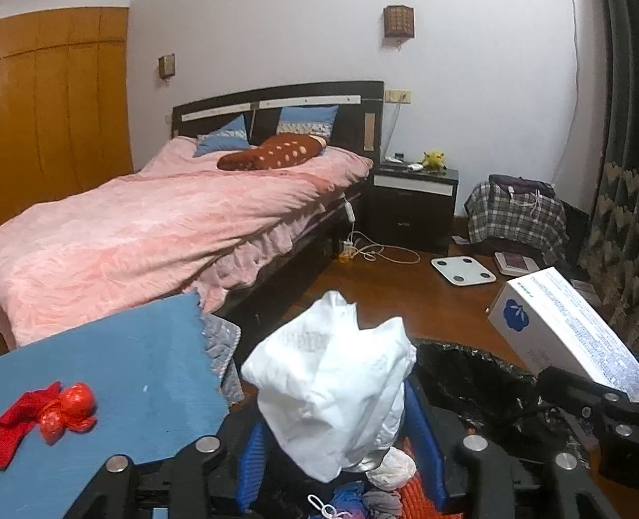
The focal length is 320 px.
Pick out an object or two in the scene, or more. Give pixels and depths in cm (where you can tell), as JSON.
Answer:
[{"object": "red crumpled wrapper", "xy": [50, 414]}, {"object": "crumpled white plastic bag", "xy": [335, 378], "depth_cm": 8.2}, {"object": "black-lined trash bin", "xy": [476, 378], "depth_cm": 32.4}, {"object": "blue mat", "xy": [107, 363], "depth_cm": 35.6}]

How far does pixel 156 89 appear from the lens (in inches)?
101.50

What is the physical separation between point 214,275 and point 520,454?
859 mm

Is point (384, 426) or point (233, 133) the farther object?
point (233, 133)

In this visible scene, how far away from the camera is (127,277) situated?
2.151 ft

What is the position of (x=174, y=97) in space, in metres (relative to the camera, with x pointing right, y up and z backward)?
(-1.382, 1.579, -2.539)

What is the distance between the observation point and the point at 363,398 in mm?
82

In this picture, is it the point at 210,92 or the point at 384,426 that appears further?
the point at 210,92

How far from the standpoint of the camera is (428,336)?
1.14 meters

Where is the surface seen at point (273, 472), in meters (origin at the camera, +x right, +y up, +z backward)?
(-0.048, -0.199, -0.251)

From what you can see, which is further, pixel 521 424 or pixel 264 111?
pixel 264 111

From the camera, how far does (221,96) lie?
91.21 inches

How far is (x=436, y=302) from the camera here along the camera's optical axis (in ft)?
4.41

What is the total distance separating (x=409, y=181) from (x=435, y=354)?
1490 mm

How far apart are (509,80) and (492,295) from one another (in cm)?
137.4

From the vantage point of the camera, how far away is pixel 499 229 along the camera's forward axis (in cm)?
165.8

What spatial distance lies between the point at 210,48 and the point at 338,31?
115.9 cm

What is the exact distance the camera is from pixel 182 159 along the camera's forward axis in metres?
2.10
